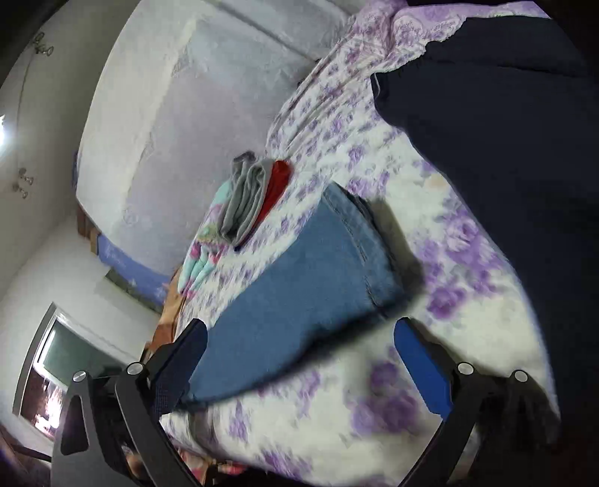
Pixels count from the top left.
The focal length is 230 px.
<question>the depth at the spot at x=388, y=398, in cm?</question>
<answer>The spot at x=388, y=398 sits about 8.2 centimetres away.</answer>
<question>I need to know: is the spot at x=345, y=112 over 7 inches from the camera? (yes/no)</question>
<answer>Yes</answer>
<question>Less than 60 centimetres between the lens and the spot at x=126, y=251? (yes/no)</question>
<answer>No</answer>
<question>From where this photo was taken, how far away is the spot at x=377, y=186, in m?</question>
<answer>It's roughly 0.185 metres from the lens.</answer>
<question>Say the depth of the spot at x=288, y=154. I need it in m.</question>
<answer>Approximately 0.673 metres.</answer>
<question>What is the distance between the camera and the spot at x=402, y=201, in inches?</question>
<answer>The camera is 5.6 inches from the spot at x=402, y=201.</answer>
